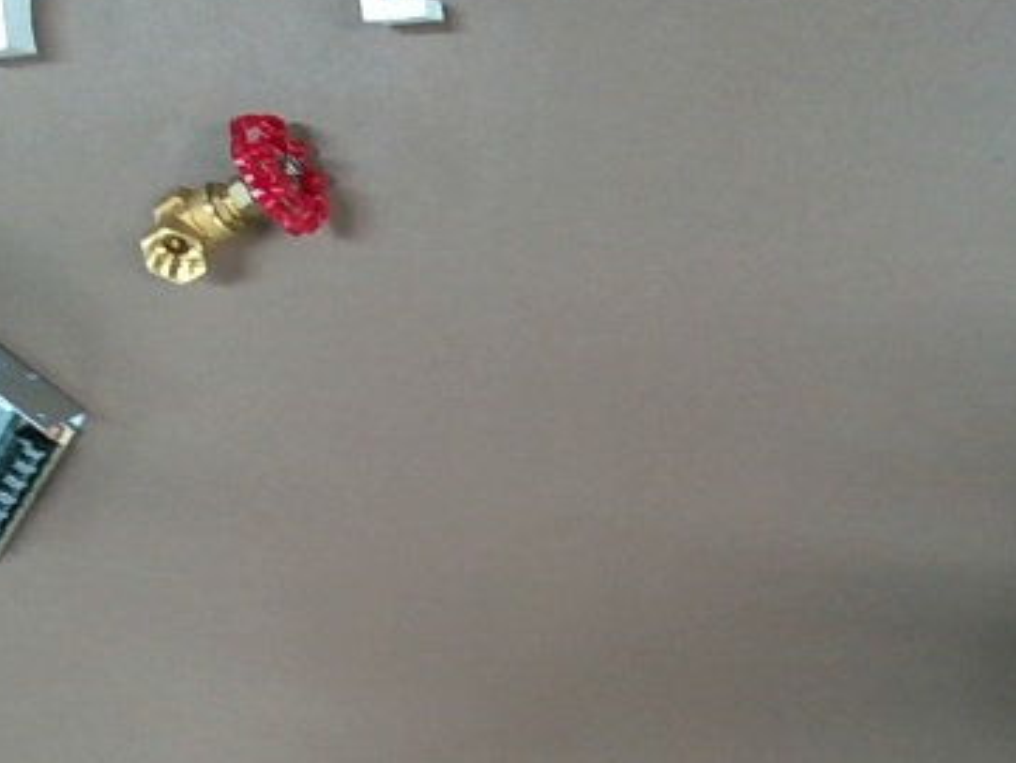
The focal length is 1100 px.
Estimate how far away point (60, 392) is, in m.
0.502
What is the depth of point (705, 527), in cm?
48.6
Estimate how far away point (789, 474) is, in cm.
47.5
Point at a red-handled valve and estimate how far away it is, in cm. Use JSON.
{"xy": [280, 187], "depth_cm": 42.0}
